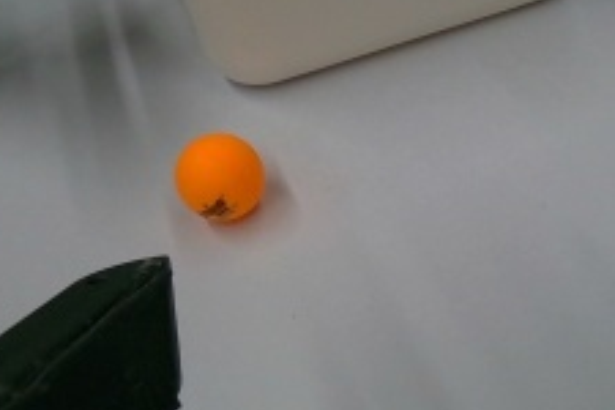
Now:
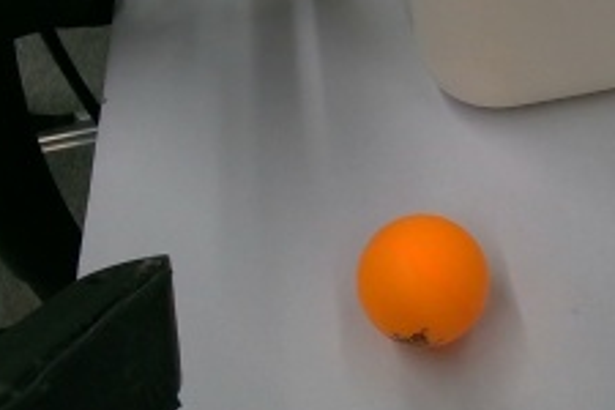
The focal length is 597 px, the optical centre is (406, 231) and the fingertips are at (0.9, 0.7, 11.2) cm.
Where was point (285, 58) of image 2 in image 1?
[108, 81]
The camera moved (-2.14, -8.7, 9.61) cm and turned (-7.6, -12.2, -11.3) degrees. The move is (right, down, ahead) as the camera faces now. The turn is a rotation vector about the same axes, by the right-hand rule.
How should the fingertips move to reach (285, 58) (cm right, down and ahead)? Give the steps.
Same point in image 1: (108, 81)
Lens distortion: small
With the camera's turn undone = (108, 81) rotated by (7.6, 12.2, 11.3) degrees = (284, -35)
Parallax in y = -35 - 58 = -93 px
Pixels from centre = -35 - 231 = -266 px
Depth = (focal length · move down - pixels from centre · move ahead) / parallax = (597 · (-8.7) - (-266) · 9.61) / (-93) = (-5193.9 - (-2556.26)) / (-93) = -2637.64 / (-93) = 28.4 cm
Right of the camera = (x - centre x) · depth / focal length = (285 - 406) · 28.4 / 597 = -5.8 cm
Down from the camera = (y - centre y) · depth / focal length = (58 - 231) · 28.4 / 597 = -8.2 cm
Offset = (right, down, depth) - fingertips = (-5.8, -8.2, 28.4) - (0.9, 0.7, 11.2) = (-6.7, -8.9, 17.2) cm
Is that point where the fingertips would close? no
